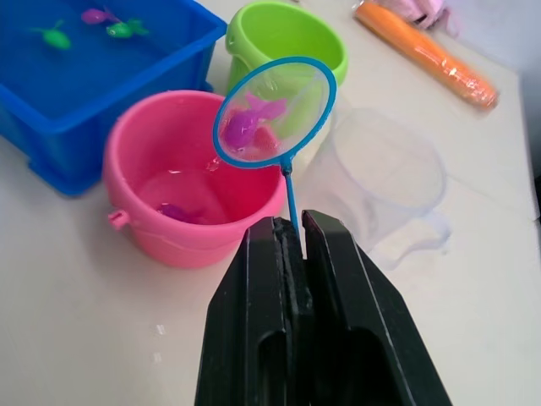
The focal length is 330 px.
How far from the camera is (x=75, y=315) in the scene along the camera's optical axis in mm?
202

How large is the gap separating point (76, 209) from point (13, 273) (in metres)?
0.05

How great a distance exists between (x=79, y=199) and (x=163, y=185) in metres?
0.06

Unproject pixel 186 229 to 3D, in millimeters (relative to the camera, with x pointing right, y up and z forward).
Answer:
(-46, -16, 179)

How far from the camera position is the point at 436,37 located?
1.957 ft

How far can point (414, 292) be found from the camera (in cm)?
28.5

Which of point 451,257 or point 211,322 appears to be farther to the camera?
point 451,257

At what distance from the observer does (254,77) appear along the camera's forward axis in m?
0.19

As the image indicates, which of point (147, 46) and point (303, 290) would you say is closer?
point (303, 290)

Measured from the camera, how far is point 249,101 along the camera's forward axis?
198 millimetres

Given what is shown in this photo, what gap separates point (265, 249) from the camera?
7.1cm

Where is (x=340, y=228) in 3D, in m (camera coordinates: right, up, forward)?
(0.016, -0.007, 0.076)

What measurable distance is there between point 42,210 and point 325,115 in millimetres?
201

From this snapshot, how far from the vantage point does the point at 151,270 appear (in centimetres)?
22.8

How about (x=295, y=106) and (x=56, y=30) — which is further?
(x=56, y=30)

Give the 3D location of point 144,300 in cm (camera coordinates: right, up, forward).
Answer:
(-8.4, -6.6, 21.7)

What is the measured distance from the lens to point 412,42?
0.53 meters

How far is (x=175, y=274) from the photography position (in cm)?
23.1

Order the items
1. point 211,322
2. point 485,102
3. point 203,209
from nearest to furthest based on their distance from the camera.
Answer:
point 211,322
point 203,209
point 485,102

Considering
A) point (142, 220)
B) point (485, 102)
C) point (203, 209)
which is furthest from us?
point (485, 102)

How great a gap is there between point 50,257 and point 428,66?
1.851 ft

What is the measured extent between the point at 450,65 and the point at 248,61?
412mm
